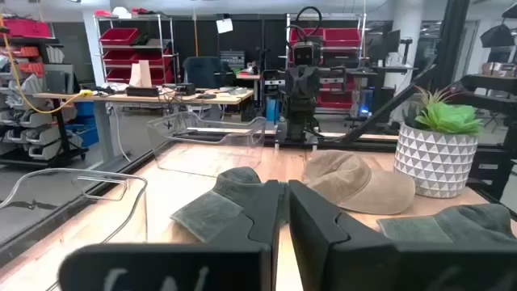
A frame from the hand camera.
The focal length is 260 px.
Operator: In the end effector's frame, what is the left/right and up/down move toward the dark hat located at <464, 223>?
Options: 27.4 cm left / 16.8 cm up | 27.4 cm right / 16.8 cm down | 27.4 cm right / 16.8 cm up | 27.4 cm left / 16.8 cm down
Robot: 27.4 cm right / 16.8 cm down
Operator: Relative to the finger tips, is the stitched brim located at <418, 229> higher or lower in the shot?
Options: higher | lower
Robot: lower
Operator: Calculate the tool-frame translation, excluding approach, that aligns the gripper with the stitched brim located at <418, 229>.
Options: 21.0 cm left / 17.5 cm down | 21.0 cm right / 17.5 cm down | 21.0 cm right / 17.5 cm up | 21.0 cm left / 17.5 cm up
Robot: 21.0 cm right / 17.5 cm down
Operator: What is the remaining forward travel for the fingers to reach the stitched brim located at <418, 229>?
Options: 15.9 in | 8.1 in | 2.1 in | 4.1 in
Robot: 8.1 in
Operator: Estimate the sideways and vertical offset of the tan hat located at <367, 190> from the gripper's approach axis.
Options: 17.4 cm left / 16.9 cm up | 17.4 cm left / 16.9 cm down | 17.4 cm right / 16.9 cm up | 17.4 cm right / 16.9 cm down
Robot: 17.4 cm right / 16.9 cm down
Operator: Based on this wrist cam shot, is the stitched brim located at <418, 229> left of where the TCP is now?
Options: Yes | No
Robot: No
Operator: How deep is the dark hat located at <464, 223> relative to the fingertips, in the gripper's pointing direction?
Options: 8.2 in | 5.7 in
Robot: 8.2 in
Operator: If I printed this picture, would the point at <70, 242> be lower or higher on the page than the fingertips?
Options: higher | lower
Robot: lower
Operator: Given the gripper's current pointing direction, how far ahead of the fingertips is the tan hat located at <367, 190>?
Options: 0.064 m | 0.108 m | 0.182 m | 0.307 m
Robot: 0.307 m
